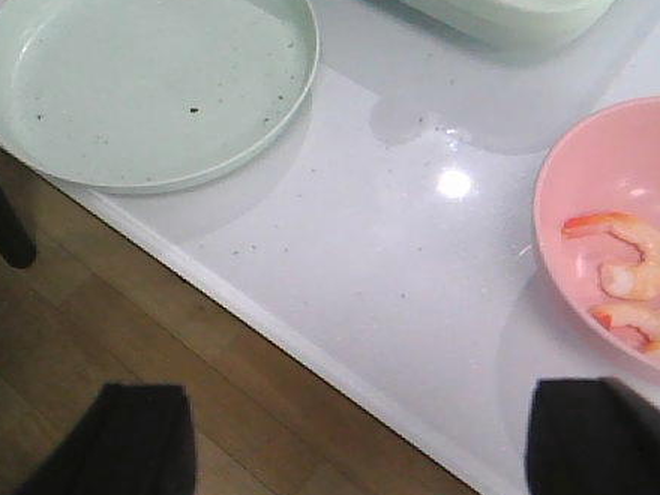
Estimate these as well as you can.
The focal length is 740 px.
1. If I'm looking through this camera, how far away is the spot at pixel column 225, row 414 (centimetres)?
roughly 111.6 cm
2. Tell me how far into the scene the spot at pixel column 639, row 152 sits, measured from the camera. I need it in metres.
roughly 0.341 m
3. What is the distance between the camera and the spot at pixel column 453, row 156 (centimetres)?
roughly 38.9 cm
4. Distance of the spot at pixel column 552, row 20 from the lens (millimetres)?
roughly 360 mm
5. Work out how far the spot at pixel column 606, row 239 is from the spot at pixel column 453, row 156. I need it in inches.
roughly 3.5 in
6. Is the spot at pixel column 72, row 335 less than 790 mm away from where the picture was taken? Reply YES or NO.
NO
